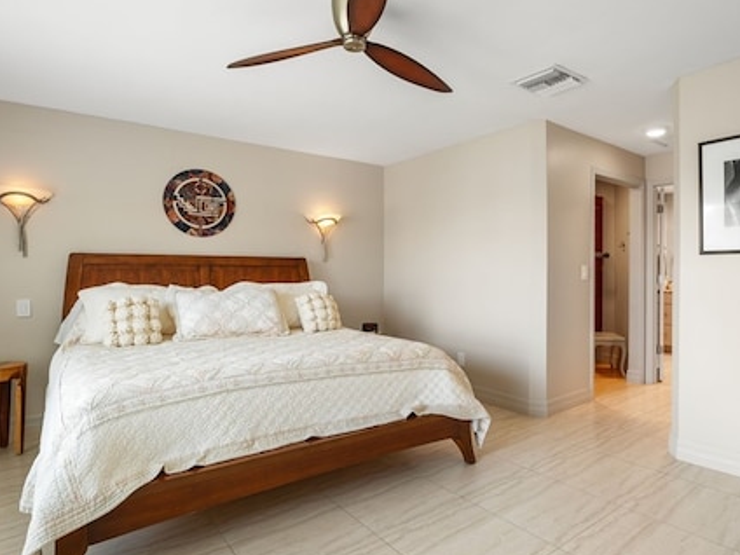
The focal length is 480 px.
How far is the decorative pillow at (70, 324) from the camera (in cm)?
337.4
